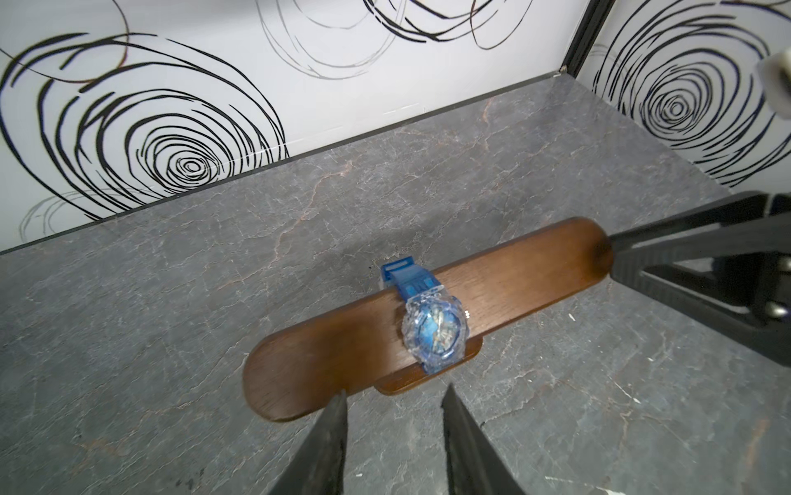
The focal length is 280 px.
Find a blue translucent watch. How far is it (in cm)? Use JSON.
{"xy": [435, 332], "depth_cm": 15.1}
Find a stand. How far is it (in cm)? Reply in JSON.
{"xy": [321, 364], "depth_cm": 15.7}
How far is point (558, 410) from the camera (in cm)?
27.5
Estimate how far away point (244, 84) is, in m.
0.386
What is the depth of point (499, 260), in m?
0.180
